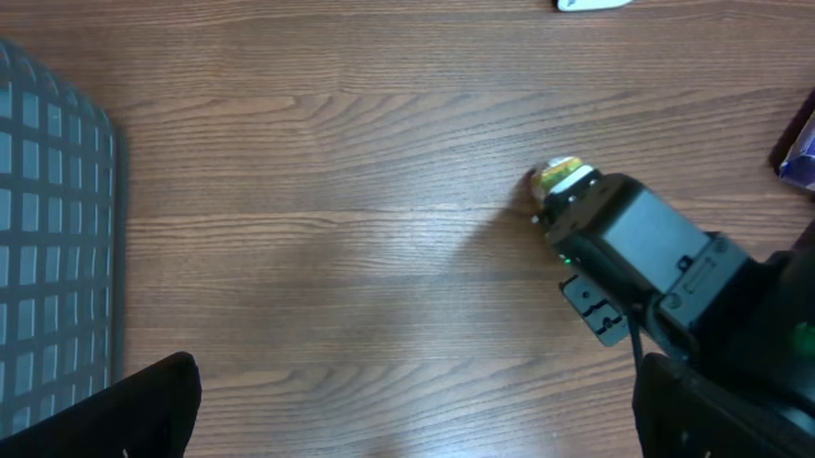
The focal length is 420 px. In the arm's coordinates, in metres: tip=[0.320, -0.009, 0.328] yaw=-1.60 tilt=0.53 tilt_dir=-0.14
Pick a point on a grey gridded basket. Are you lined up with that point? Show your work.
Grey gridded basket: at (64, 152)
Spot straight below the gripper: (386, 284)
Gap right in the picture ≈ -0.261 m
Gap up in the picture ≈ 0.110 m
Picture right, in the arm's axes = (cos(yaw), sin(yaw)) = (cos(-1.60), sin(-1.60)) = (-0.029, -1.000)
Picture up, in the arm's axes = (-sin(yaw), cos(yaw)) = (1.000, -0.029)
Move = gap right × picture right + gap up × picture up = -0.261 × (-0.029, -1.000) + 0.110 × (1.000, -0.029) = (0.118, 0.258) m
New position = tip + move = (0.320, -0.009) + (0.118, 0.258) = (0.438, 0.249) m
Length of the move = √(0.118² + 0.258²) = 0.284 m
Lined up (within 0.02 m)? 0.284 ≥ 0.02, so no
